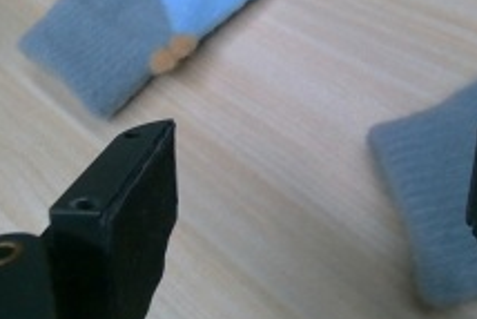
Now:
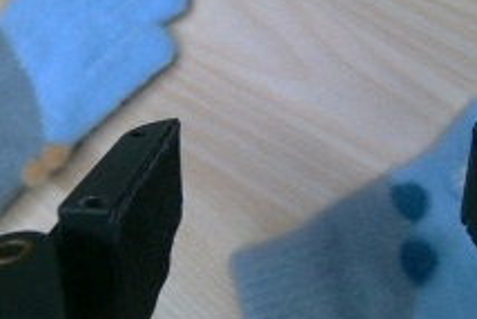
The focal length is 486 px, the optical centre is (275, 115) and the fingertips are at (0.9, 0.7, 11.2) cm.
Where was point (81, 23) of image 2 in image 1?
out of view
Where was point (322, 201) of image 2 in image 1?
[455, 86]
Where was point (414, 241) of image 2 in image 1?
out of view
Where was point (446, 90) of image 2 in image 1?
out of view
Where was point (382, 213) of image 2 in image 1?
out of view
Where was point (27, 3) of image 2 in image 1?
out of view
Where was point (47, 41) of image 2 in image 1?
out of view
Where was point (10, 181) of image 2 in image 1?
[138, 68]
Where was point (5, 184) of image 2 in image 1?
[134, 70]
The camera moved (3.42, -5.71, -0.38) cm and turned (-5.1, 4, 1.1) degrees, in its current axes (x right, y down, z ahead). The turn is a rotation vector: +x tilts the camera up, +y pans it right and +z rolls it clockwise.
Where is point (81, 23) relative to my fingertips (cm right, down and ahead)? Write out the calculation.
In image 1: out of view, so can't triangulate
Depth by eye ≈ 20.3 cm
Right of the camera = (x - centre x) * depth / focal length = (81 - 275) * 20.3 / 486 = -8.1 cm
Down from the camera = (y - centre y) * depth / focal length = (23 - 115) * 20.3 / 486 = -3.8 cm
From the fingertips = (right, down, depth) - fingertips = (-8.1, -3.8, 20.3) - (0.9, 0.7, 11.2) = (-9.0, -4.5, 9.1) cm
If I closed now, would that point be between the fingertips? no
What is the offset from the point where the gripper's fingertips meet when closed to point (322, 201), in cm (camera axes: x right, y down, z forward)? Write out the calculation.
In image 1: (455, 86)
Lens distortion: small
Without the rotation = (455, 86) rotated by (5.1, -4, -1.1) degrees = (418, 40)
Shift in y = 40 - 201 = -161 px
Pixels from centre = 40 - 115 = -75 px
Depth = (focal length * move down - pixels from centre * move ahead) / shift = (486 * (-5.71) - (-75) * (-0.38)) / (-161) = (-2775.06 - 28.5) / (-161) = -2803.56 / (-161) = 17.4 cm
Right of the camera = (x - centre x) * depth / focal length = (322 - 275) * 17.4 / 486 = 1.7 cm
Down from the camera = (y - centre y) * depth / focal length = (201 - 115) * 17.4 / 486 = 3.1 cm
From the fingertips = (right, down, depth) - fingertips = (1.7, 3.1, 17.4) - (0.9, 0.7, 11.2) = (0.8, 2.4, 6.2) cm
If I closed now, would that point be between the fingertips? no
